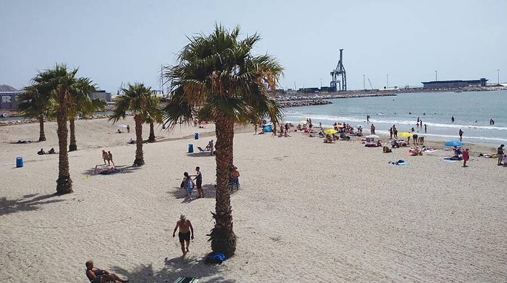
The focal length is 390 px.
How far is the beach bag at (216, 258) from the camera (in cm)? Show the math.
Edges: (206, 258), (226, 258)
True size ≈ 39.4 cm
Size in the image = 226 - 206 = 20 px
Depth = focal length · true size / size in the image = 390 · 39.4 / 20 = 768.3 cm
